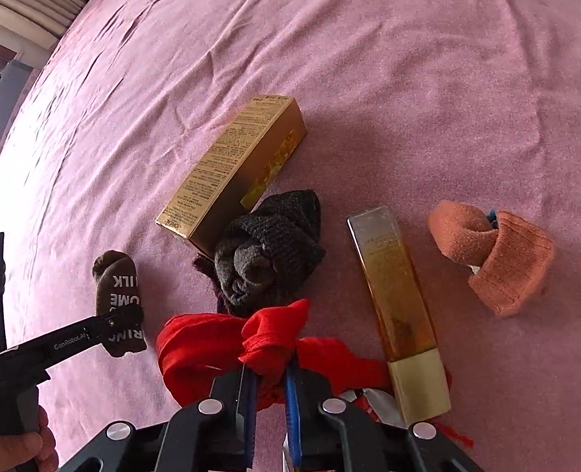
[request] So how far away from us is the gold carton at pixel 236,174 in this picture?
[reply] Estimated at 17.5 centimeters.
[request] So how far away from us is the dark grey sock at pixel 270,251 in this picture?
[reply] Estimated at 15.5 centimeters.
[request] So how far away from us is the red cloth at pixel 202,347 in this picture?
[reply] Estimated at 11.9 centimeters.
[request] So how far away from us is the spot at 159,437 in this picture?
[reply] Estimated at 6.0 centimeters.
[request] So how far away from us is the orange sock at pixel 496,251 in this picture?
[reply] Estimated at 11.8 centimeters.
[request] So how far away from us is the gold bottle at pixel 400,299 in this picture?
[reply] Estimated at 14.5 centimeters.
